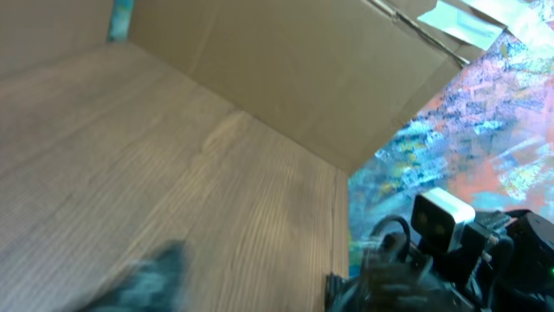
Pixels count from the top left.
Prompt: Report the depth value at the surface at (285, 56).
Response: 75.9 cm

Prompt: Depth of the surface at (527, 140) minus depth of the surface at (130, 160)?
Response: 23.2 cm

Prompt: Could you check if the surface at (501, 70) is closer to the camera than 30 cm? Return a boolean.
Response: false

Prompt: What's the as-the-crow-flies distance from the surface at (240, 89) to the surface at (501, 70)?
Response: 68.4 cm

Prompt: Order the surface at (471, 148) and the surface at (60, 100) by distance to the camera: which is closest?
Response: the surface at (60, 100)

Prompt: Range to the surface at (240, 89)?
Response: 83.8 cm

